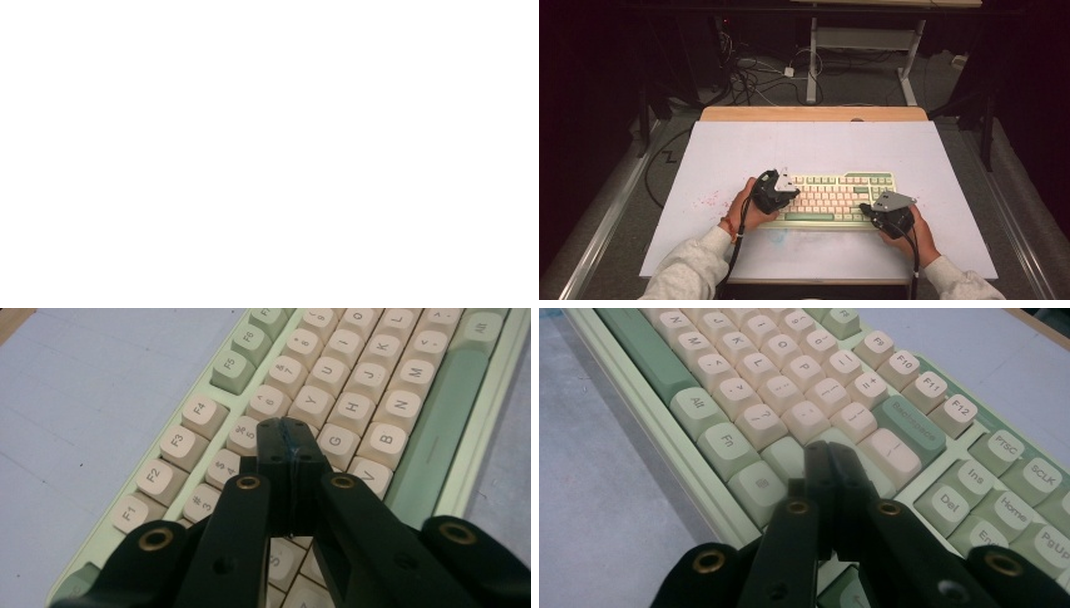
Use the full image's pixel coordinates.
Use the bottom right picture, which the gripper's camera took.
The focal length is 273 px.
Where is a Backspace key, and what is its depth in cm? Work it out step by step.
Location: (913, 426)
Edge pixels: (881, 403), (939, 455)
Apparent size = sqrt((939 - 881)^2 + (455 - 403)^2) = 78 px
Actual size ≈ 3.7 cm
Depth = focal length * actual size / apparent size = 273 * 3.7 / 78 = 13.0 cm
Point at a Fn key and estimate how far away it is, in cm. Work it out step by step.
Location: (726, 442)
Edge pixels: (709, 427), (741, 468)
Apparent size = sqrt((741 - 709)^2 + (468 - 427)^2) = 52 px
Actual size ≈ 2.2 cm
Depth = focal length * actual size / apparent size = 273 * 2.2 / 52 = 11.6 cm
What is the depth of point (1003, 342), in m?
0.264
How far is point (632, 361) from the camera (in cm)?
13.4
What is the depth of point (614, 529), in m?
0.111
